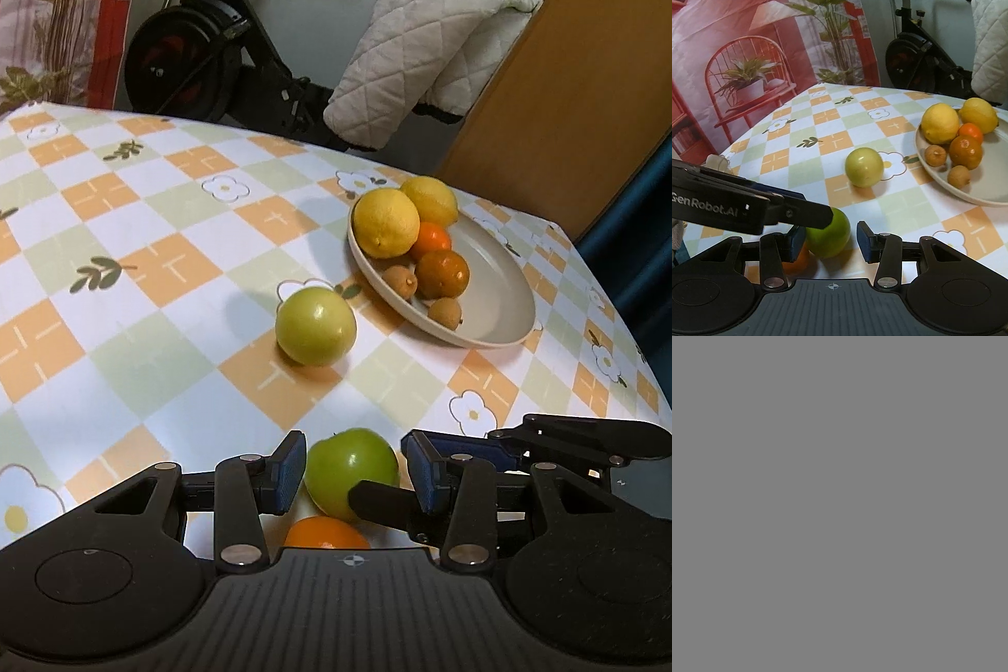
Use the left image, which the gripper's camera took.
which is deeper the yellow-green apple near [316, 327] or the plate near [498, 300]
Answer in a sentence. Ranking the yellow-green apple near [316, 327] and the plate near [498, 300] by depth, the farther comes out as the plate.
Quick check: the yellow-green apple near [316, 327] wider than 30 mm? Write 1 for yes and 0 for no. 1
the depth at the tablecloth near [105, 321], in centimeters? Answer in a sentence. Measured from the camera, the tablecloth near [105, 321] is 20.0 cm away.
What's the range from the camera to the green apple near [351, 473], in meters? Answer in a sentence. The z-distance from the camera to the green apple near [351, 473] is 0.162 m.
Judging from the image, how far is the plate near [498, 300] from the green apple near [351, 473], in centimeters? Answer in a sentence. Going straight from the plate near [498, 300] to the green apple near [351, 473] covers 27.0 cm.
